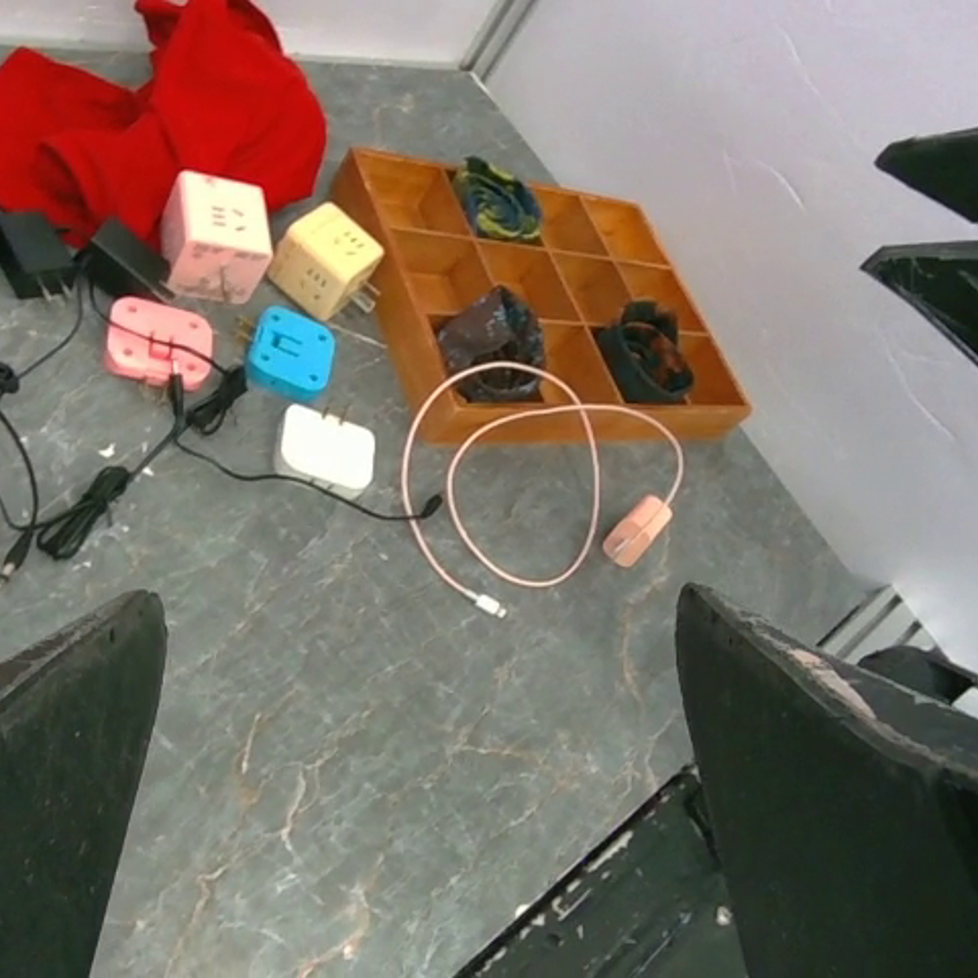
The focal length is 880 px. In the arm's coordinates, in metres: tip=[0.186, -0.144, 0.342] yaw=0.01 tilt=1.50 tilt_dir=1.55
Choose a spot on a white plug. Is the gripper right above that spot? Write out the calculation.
White plug: at (327, 449)
Spot straight below the gripper: (77, 918)
Gap right in the image ≈ 0.095 m
Gap up in the image ≈ 0.288 m
Image right, in the arm's axes = (cos(yaw), sin(yaw)) = (cos(0.01), sin(0.01)) = (1.000, 0.010)
Image up, in the arm's axes = (-sin(yaw), cos(yaw)) = (-0.010, 1.000)
Move = gap right · image right + gap up · image up = 0.095 · (1.000, 0.010) + 0.288 · (-0.010, 1.000) = (0.092, 0.289) m
New position = tip + move = (0.186, -0.144) + (0.092, 0.289) = (0.278, 0.145) m
Distance to move = √(0.092² + 0.289²) = 0.303 m
Lined up (within 0.02 m)? 0.303 ≥ 0.02, so no
